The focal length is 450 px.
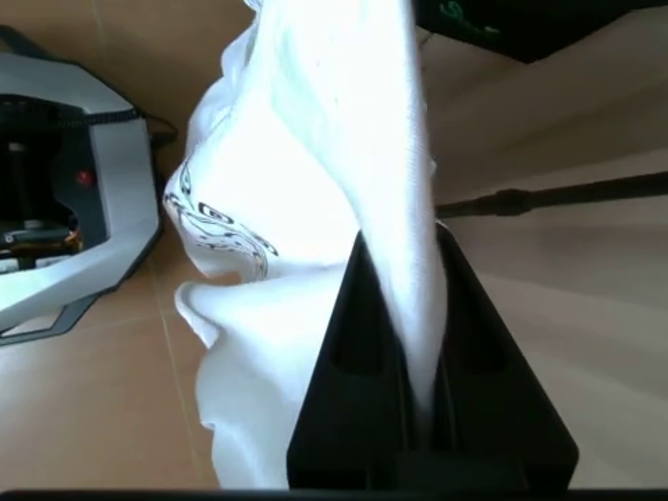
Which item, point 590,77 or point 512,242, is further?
point 512,242

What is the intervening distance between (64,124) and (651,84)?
100.2 centimetres

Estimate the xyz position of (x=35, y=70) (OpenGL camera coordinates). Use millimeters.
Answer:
(-537, 326, -844)

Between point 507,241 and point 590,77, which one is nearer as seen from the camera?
point 590,77

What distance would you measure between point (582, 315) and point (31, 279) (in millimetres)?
1016

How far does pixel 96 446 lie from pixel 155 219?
1.918 ft

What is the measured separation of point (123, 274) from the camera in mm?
890

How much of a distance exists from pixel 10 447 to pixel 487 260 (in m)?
1.185

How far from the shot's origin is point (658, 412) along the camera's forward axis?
0.701m

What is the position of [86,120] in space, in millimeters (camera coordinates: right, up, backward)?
(-462, 245, -874)

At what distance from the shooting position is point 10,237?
34.61 inches

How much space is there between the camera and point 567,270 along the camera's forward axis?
2.817ft

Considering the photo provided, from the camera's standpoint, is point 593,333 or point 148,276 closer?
point 593,333

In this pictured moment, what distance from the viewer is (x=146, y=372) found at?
1.109 metres

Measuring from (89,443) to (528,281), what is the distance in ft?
3.554

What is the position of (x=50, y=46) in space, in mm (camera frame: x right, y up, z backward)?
(-633, 458, -1046)

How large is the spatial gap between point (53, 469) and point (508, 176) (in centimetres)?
123.4

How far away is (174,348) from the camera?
44.18 inches

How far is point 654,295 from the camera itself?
26.77 inches

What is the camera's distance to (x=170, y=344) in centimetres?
112.0

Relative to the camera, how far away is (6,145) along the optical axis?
85.7 cm
